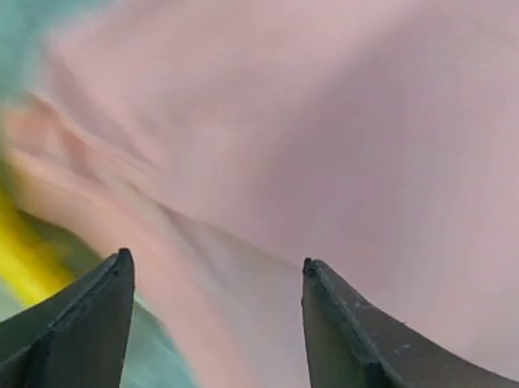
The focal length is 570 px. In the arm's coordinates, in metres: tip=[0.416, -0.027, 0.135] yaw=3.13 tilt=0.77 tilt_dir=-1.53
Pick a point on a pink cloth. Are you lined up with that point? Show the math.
Pink cloth: pixel (410, 69)
Going straight down, the gripper lands at: (243, 209)
Gap right in the image ≈ 0.077 m
Gap up in the image ≈ 0.068 m
Image right, in the arm's axes = (cos(yaw), sin(yaw)) = (cos(3.13), sin(3.13)) = (-1.000, 0.012)
Image up, in the arm's axes = (-sin(yaw), cos(yaw)) = (-0.012, -1.000)
Move = gap right * image right + gap up * image up = 0.077 * (-1.000, 0.012) + 0.068 * (-0.012, -1.000) = (-0.078, -0.067) m
Target = tip + move = (0.416, -0.027) + (-0.078, -0.067) = (0.338, -0.094) m
Length of the move = sqrt((-0.078)^2 + (-0.067)^2) = 0.103 m
Lined up (within 0.02 m)? 0.103 >= 0.02, so no
